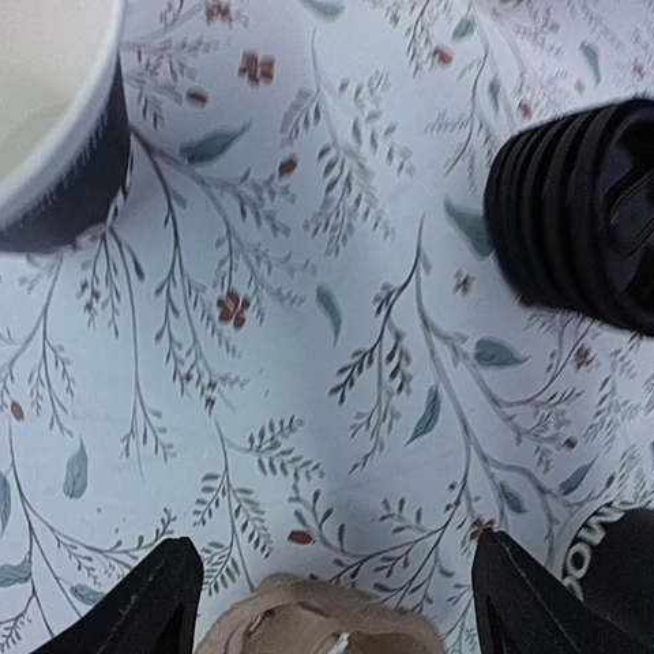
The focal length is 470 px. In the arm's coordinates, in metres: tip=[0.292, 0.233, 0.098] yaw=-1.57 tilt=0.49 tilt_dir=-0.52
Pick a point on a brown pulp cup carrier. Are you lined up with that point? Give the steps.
Brown pulp cup carrier: pixel (312, 620)
Where the gripper would land: (273, 448)
Offset right in the image: about 0.004 m
Offset up in the image: about -0.055 m
Image right, in the arm's axes = (cos(yaw), sin(yaw)) = (cos(-1.57), sin(-1.57)) = (0.001, -1.000)
Image up, in the arm's axes = (-sin(yaw), cos(yaw)) = (1.000, 0.001)
Move = offset right * image right + offset up * image up = 0.004 * (0.001, -1.000) + (-0.055) * (1.000, 0.001) = (-0.055, -0.004) m
Target = tip + move = (0.292, 0.233) + (-0.055, -0.004) = (0.237, 0.229) m
Distance to move = sqrt((-0.055)^2 + (-0.004)^2) = 0.055 m
Lined up (within 0.02 m)? 0.055 >= 0.02, so no
